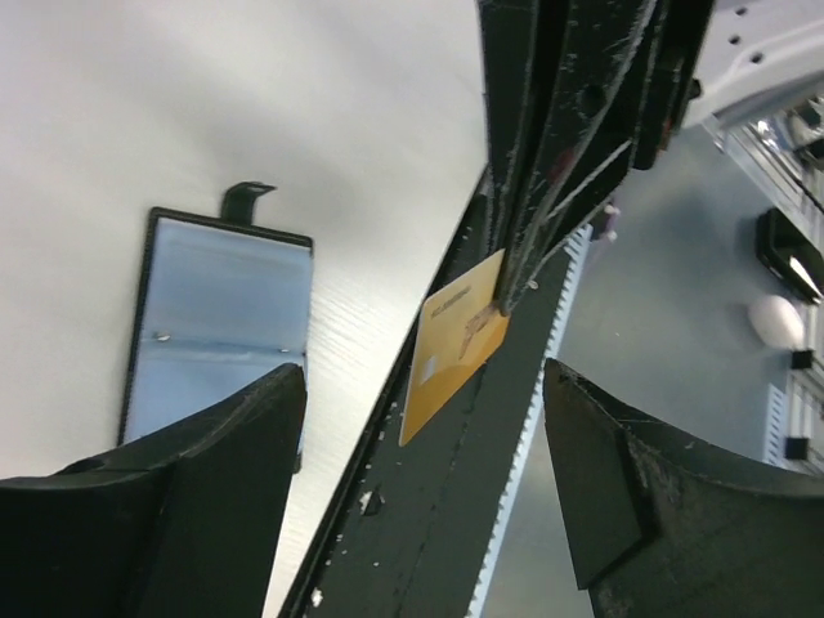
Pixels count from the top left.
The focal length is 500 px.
How far is the orange-yellow credit card from where the picture was taken? I need it in mm.
Answer: Estimated at 169 mm.
Does the end effector need a leftward or rightward shift to align with the orange-yellow credit card?
Answer: Pretty sure it's right.
